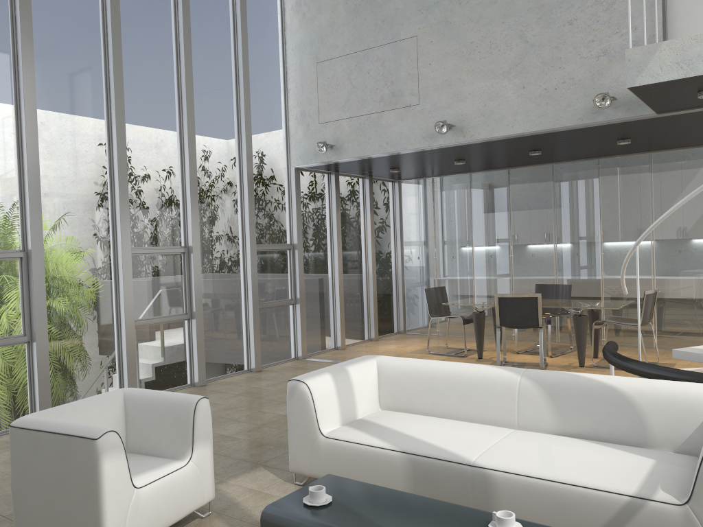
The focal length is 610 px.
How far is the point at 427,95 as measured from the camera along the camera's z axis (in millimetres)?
7182

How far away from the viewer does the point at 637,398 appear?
3379 millimetres

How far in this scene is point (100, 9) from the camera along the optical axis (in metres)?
6.22

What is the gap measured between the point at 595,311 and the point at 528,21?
144 inches

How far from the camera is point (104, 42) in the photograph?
20.5ft

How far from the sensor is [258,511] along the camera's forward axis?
3.58 meters

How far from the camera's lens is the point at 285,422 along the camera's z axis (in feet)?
17.8

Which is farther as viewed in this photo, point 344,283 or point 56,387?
point 344,283

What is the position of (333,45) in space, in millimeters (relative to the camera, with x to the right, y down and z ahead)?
(-238, -2851, 7963)

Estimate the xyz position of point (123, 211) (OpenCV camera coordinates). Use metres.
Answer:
(-2.35, -0.53, 6.27)

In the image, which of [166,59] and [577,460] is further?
[166,59]

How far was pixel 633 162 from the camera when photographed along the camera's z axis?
27.7 feet

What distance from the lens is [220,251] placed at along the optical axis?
7467mm

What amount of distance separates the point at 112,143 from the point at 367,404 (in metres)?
3.95

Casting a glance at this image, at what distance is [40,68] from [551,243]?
703cm

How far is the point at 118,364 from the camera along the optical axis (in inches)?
249

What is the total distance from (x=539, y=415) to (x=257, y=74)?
19.8 feet

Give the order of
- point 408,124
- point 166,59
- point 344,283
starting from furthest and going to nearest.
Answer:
1. point 344,283
2. point 408,124
3. point 166,59

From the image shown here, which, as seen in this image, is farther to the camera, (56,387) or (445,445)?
(56,387)

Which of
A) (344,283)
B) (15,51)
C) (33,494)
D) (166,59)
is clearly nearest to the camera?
(33,494)

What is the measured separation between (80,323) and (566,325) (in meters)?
6.64

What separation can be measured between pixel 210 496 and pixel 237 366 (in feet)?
13.8

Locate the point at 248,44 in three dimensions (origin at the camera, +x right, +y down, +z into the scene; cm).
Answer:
(-134, -285, 791)
